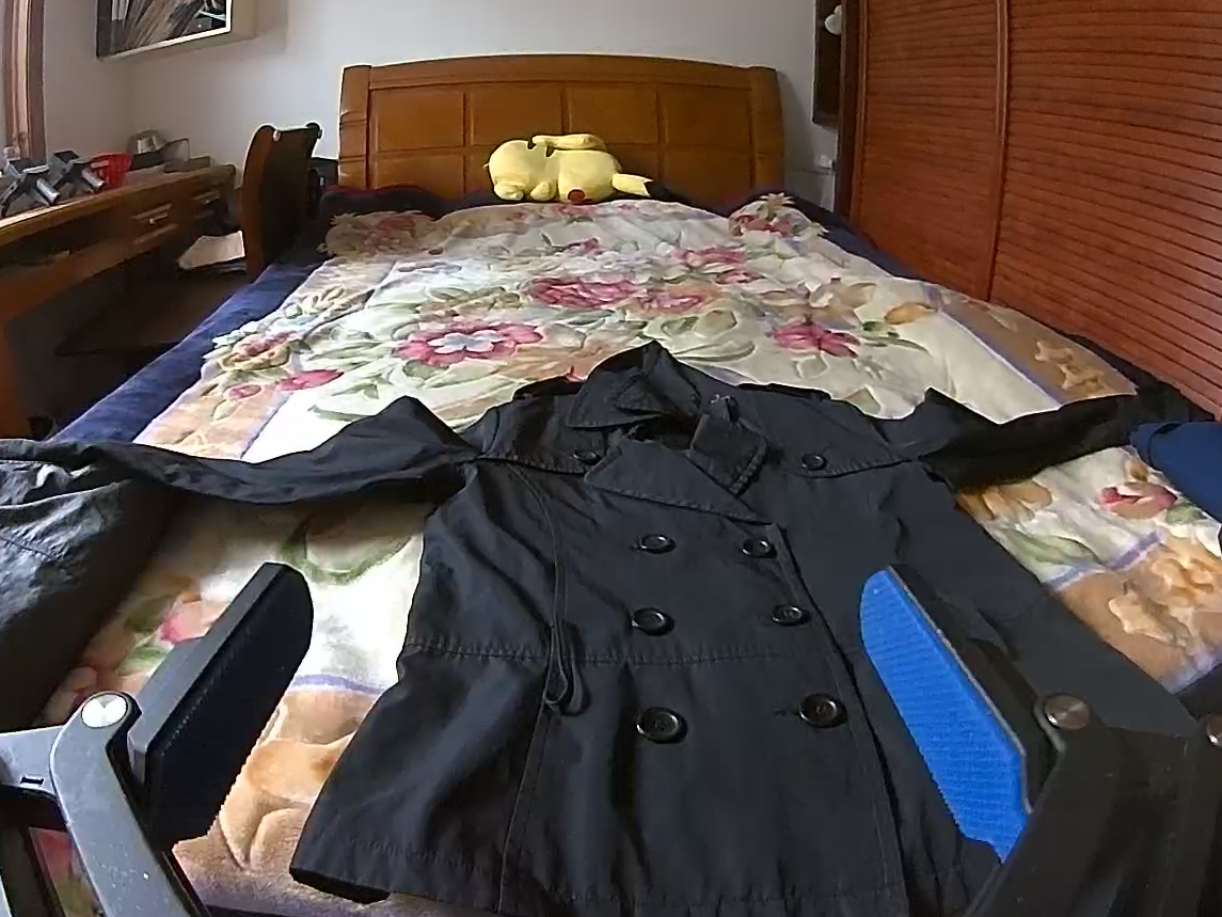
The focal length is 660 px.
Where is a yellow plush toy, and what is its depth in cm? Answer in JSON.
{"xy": [550, 164], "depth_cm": 181.0}
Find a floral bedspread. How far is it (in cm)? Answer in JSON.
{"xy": [455, 310], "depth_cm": 107.8}
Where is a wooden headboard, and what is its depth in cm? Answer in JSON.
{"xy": [698, 126], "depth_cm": 199.0}
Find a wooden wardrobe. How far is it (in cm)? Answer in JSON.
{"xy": [1090, 92], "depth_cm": 81.5}
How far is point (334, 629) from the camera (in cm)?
39.9
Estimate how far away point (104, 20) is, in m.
1.448
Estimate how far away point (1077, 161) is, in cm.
89.3
